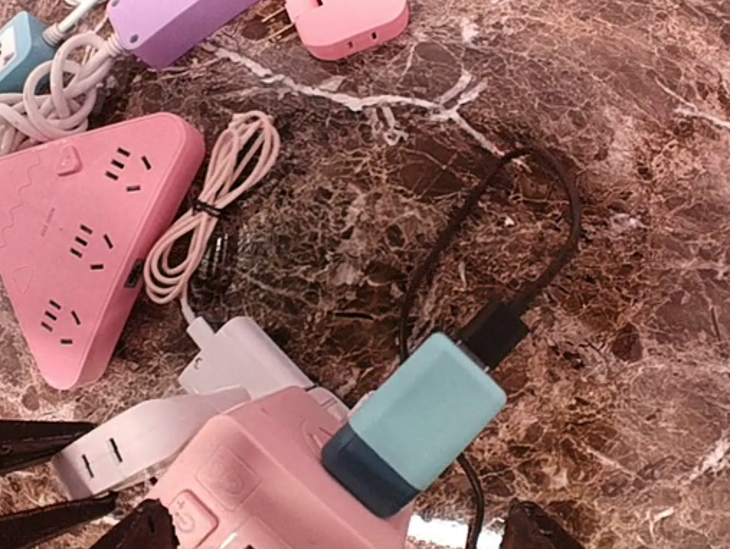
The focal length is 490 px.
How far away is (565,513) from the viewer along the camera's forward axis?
0.199 meters

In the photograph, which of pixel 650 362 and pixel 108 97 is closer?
pixel 650 362

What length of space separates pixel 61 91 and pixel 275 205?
14.7cm

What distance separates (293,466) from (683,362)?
0.186 meters

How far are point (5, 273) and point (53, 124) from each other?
9.1cm

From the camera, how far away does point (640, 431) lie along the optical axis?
0.197 m

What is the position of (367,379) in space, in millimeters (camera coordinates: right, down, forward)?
(1, 47, 219)

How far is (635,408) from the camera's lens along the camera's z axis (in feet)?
0.651

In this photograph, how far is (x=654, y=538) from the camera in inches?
7.46

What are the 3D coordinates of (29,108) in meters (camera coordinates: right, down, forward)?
(-0.189, -0.095, 0.224)

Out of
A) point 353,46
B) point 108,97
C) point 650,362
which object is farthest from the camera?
point 108,97

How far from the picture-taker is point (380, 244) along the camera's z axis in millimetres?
224

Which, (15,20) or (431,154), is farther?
(15,20)

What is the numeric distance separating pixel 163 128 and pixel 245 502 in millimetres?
175

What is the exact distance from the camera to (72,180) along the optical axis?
0.699ft

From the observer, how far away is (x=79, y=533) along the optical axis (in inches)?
9.30

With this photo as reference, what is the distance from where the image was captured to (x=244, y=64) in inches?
9.60

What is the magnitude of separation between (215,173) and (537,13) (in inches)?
7.25

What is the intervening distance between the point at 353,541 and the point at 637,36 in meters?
0.260

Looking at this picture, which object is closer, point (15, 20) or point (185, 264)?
point (185, 264)

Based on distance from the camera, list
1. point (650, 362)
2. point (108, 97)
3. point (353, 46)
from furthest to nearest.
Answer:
point (108, 97) → point (353, 46) → point (650, 362)

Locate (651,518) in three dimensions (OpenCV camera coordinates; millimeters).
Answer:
(140, 116, 191)

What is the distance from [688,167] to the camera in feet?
0.666
